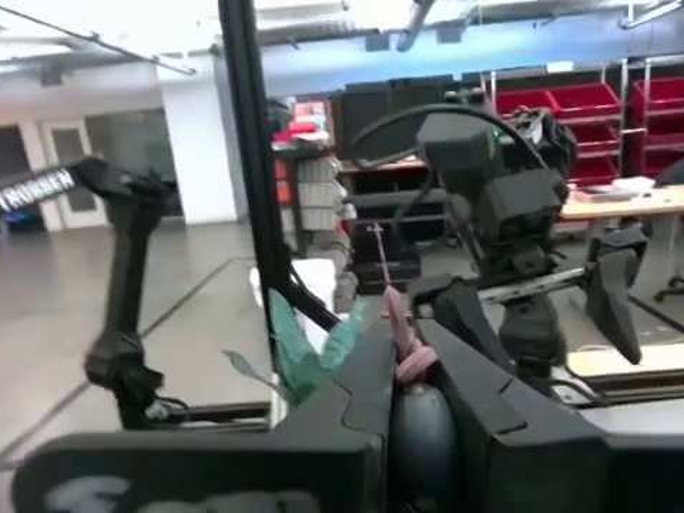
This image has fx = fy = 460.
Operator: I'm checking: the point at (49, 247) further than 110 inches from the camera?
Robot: Yes.
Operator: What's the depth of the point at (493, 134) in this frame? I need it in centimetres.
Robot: 34.9
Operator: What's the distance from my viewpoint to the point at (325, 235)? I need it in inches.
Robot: 110.5
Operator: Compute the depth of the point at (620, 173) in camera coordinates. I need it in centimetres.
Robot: 385.4
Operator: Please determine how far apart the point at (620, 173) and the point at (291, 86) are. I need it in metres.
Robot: 3.250
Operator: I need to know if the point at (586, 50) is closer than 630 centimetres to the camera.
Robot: Yes.
